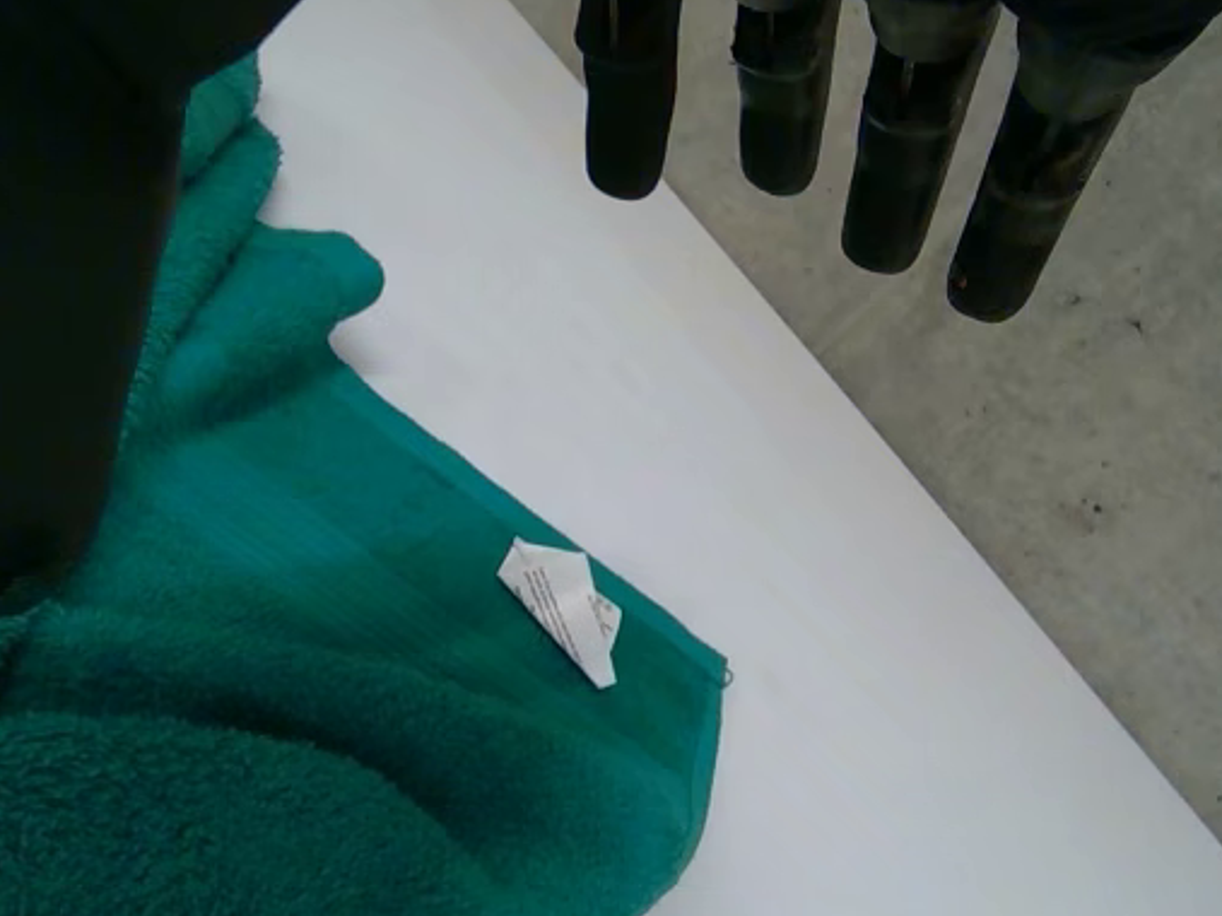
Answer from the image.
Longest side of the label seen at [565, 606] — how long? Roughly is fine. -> It's 2 in long.
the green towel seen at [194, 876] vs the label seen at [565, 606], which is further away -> The label, it's more distant.
